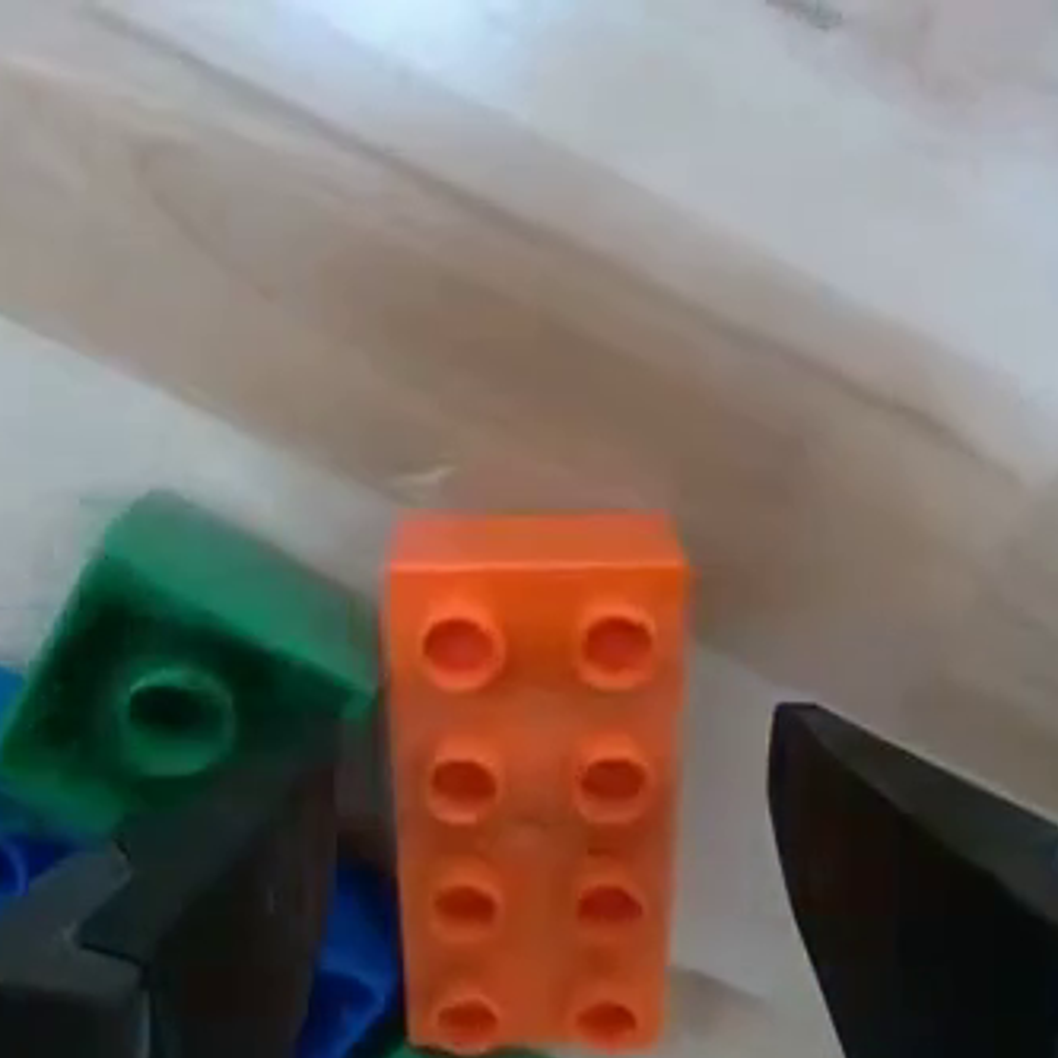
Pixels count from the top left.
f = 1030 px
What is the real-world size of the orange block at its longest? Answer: It measures roughly 6.2cm.
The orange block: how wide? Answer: 3.0cm or so.
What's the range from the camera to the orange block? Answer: I'd say 10.5cm.
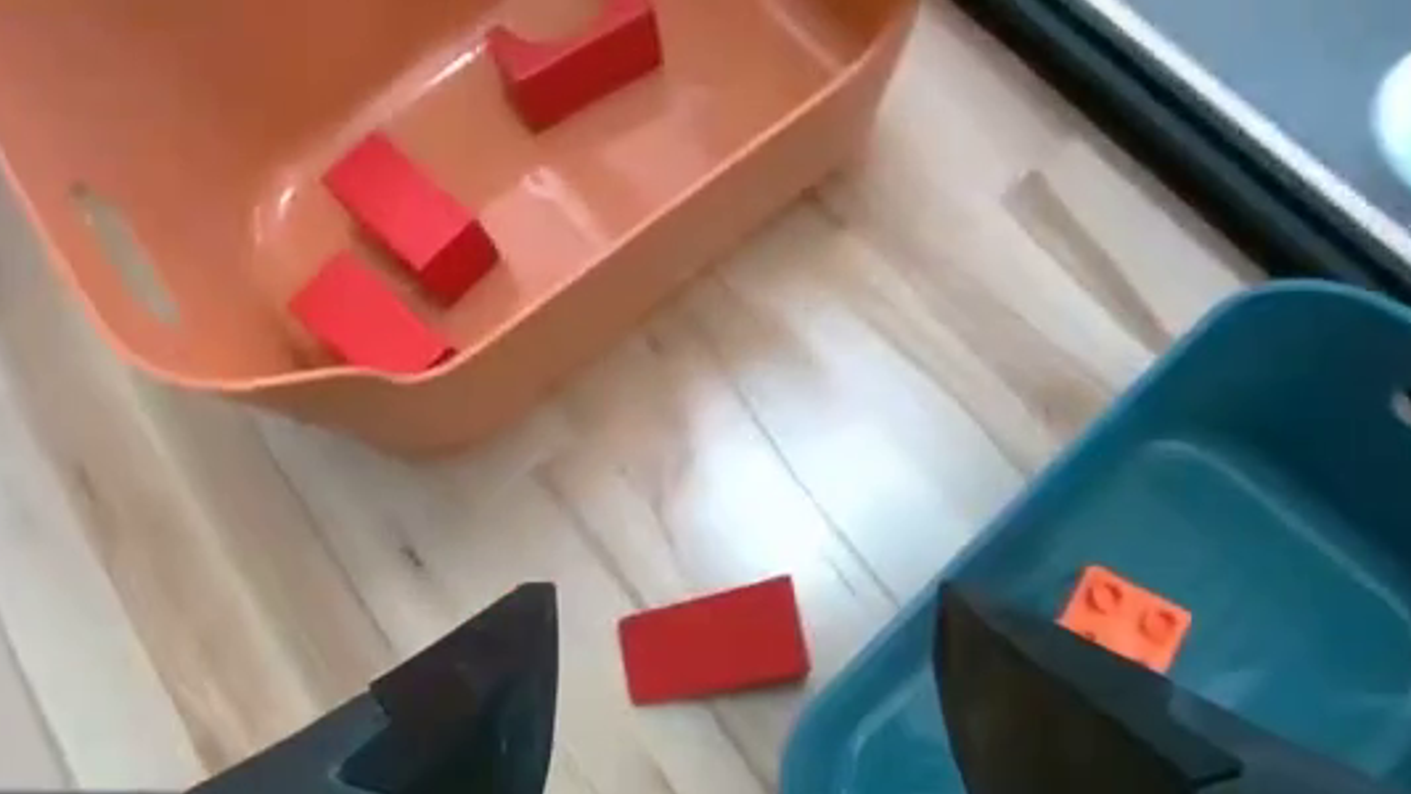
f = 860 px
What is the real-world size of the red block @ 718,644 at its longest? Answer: It measures roughly 6.1cm.
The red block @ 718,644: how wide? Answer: 3.1cm or so.
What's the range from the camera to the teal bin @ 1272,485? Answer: I'd say 27.0cm.
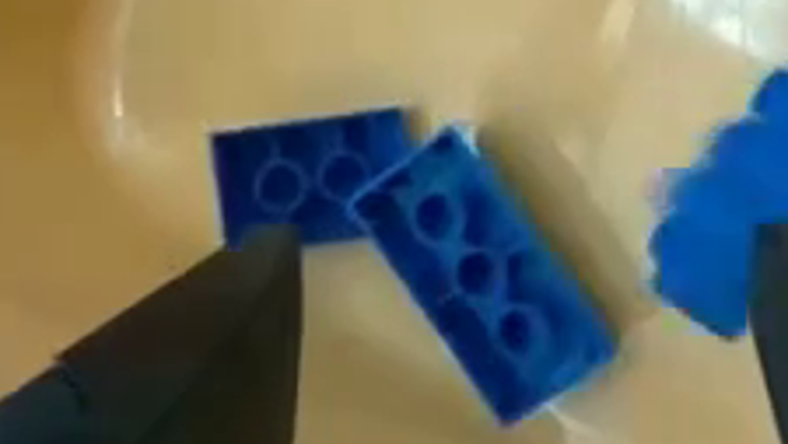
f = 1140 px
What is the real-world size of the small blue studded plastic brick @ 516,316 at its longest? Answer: It measures roughly 6.5cm.
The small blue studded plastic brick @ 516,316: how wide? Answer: 3.3cm or so.
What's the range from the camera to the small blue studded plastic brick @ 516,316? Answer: I'd say 26.6cm.
